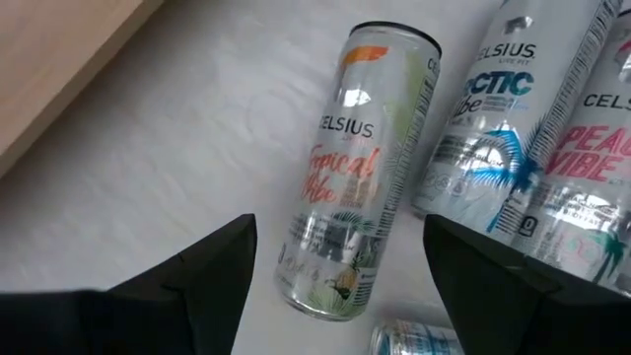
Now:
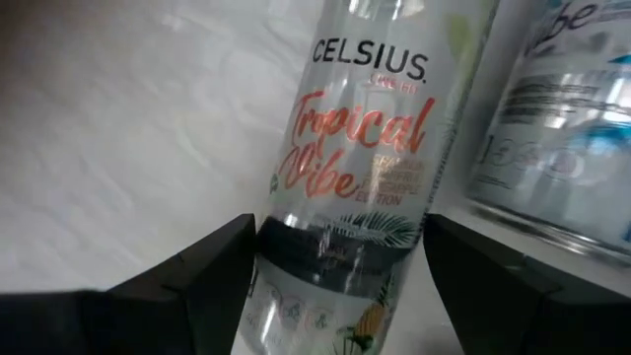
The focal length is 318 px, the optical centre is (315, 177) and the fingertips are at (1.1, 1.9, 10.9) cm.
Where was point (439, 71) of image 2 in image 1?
[380, 133]
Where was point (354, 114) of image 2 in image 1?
[334, 157]
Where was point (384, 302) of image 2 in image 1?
[356, 268]
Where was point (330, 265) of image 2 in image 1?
[320, 241]
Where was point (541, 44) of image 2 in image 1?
[456, 116]
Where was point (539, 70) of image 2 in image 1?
[453, 132]
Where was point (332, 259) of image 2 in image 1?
[321, 238]
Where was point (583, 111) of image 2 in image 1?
[470, 159]
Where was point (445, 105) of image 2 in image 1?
[384, 151]
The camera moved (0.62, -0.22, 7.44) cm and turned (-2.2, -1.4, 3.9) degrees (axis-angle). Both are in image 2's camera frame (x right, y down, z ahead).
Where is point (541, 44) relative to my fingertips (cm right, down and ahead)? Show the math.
Match in image 1: (456, 116)
Lens distortion: small
Without the rotation = (456, 116) rotated by (2.2, 1.4, -3.9) degrees = (462, 93)
Shift in x = 462 - 541 = -79 px
Pixels from centre = 462 - 315 = 147 px
Depth = (focal length × move right - pixels from centre × move ahead) / shift = (318 × 0.62 - 147 × 7.44) / (-79) = (197.16 - 1093.68) / (-79) = -896.52 / (-79) = 11.3 cm
Right of the camera ≈ 8.2 cm
Down from the camera ≈ -4.8 cm
Offset = (right, down, depth) - fingertips = (8.2, -4.8, 11.3) - (1.1, 1.9, 10.9) = (7.1, -6.7, 0.4) cm
Between the fingers? no
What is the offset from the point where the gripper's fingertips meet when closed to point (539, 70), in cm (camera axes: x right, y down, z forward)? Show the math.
Match in image 1: (453, 132)
Lens distortion: small
Without the rotation = (453, 132) rotated by (2.2, 1.4, -3.9) degrees = (459, 109)
Shift in x = 459 - 539 = -80 px
Pixels from centre = 459 - 315 = 144 px
Depth = (focal length × move right - pixels from centre × move ahead) / shift = (318 × 0.62 - 144 × 7.44) / (-80) = (197.16 - 1071.36) / (-80) = -874.2 / (-80) = 10.9 cm
Right of the camera = (x - centre x) × depth / focal length = (539 - 315) × 10.9 / 318 = 7.7 cm
Down from the camera = (y - centre y) × depth / focal length = (70 - 177) × 10.9 / 318 = -3.7 cm
Offset = (right, down, depth) - fingertips = (7.7, -3.7, 10.9) - (1.1, 1.9, 10.9) = (6.6, -5.6, 0.0) cm
Between the fingers? no
